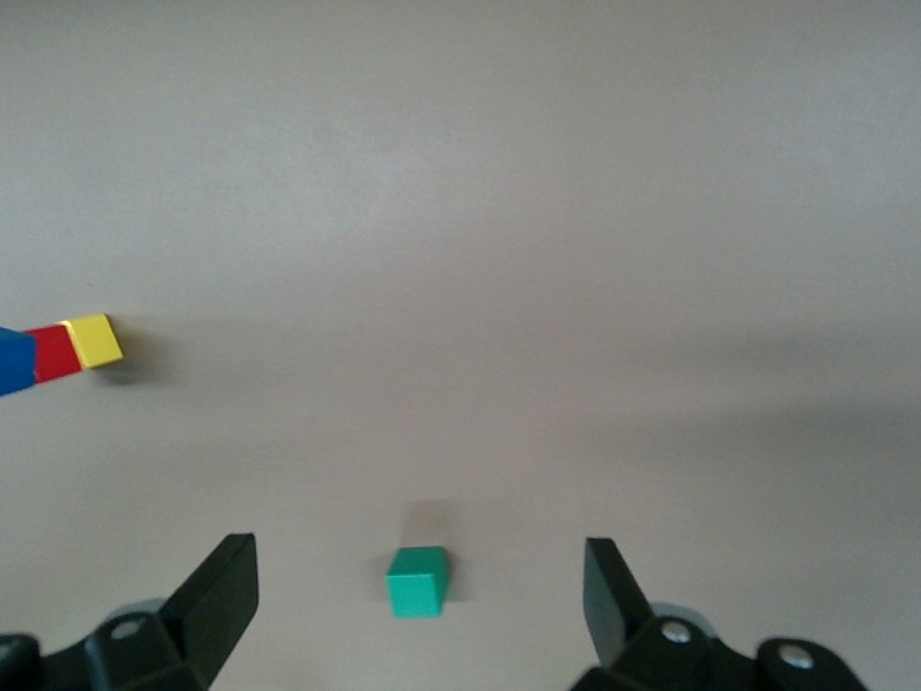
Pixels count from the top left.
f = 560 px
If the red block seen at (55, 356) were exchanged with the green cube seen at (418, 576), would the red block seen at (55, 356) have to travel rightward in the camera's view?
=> yes
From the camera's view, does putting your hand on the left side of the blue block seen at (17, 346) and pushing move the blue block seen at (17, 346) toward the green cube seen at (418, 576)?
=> yes
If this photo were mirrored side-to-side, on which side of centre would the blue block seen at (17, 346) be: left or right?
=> right
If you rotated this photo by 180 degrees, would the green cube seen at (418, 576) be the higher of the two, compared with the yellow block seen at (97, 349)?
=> yes
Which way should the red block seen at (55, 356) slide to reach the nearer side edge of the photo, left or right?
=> left
